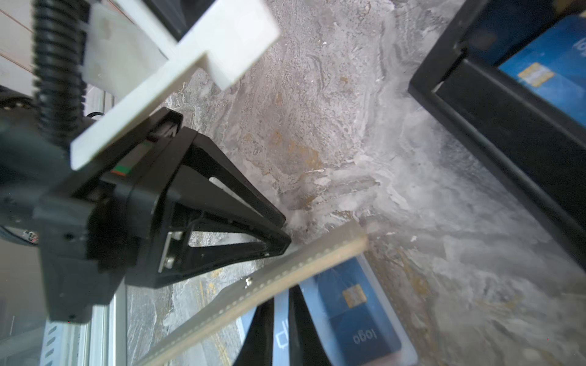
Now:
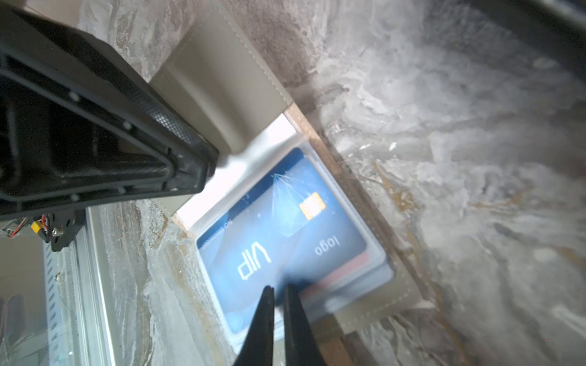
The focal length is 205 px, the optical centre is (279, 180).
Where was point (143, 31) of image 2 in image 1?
[200, 85]
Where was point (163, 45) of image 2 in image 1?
[218, 102]
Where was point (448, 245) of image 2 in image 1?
[456, 332]
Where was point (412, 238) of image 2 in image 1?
[427, 320]
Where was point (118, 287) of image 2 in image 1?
[136, 313]
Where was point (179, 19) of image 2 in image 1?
[237, 87]
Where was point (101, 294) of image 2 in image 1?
[114, 316]
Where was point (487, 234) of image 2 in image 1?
[488, 329]
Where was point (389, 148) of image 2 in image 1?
[411, 240]
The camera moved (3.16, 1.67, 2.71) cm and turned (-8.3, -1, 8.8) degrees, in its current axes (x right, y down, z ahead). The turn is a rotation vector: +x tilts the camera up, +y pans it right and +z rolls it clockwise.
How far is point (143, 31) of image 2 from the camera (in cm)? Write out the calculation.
Match in image 1: (200, 85)
Lens distortion: small, but non-square pixels can throw off triangulation
Depth by eye: about 22.8 cm
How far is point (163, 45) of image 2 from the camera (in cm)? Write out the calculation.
Match in image 1: (218, 102)
Lens distortion: small, but non-square pixels can throw off triangulation
Depth by eye: about 20.3 cm
